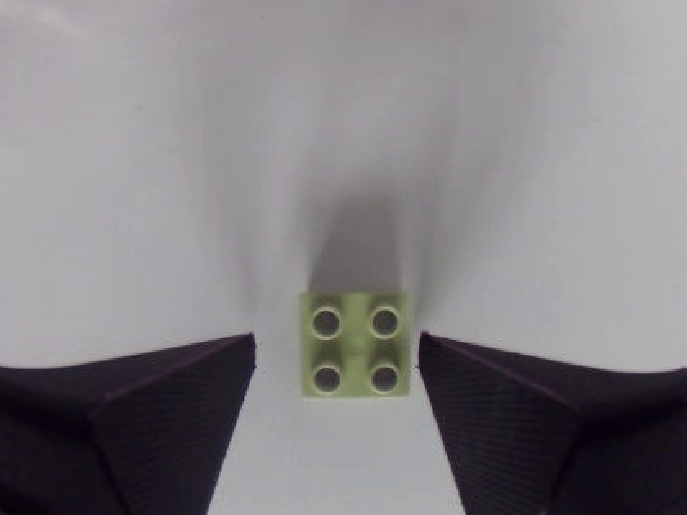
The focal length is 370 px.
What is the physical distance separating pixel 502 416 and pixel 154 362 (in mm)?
72

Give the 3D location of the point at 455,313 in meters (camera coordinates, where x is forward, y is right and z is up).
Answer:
(0.124, 0.039, -0.019)

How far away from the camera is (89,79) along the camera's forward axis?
0.130 m

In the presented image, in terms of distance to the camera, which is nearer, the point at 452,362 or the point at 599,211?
the point at 452,362

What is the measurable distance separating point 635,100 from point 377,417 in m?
0.184

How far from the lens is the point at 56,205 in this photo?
12.8cm

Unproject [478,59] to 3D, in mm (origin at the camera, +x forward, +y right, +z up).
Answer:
(128, 55, 79)

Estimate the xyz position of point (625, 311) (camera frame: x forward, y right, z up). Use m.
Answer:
(0.123, 0.119, -0.024)

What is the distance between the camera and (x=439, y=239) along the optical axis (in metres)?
0.125

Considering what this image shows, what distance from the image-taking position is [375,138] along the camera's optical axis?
0.127m

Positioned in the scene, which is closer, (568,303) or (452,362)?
(452,362)

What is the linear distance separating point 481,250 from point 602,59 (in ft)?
0.390

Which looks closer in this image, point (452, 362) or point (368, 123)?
point (452, 362)

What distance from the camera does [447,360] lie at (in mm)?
92

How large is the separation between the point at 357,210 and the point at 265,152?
0.039m

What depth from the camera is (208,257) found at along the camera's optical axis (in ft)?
0.413

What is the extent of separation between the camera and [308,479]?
0.401 feet

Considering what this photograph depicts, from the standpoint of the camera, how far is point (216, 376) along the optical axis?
8.7 centimetres

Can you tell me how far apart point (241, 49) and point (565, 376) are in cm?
15.2

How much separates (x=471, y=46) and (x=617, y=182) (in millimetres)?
84

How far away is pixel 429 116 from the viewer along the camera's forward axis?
12.7 cm
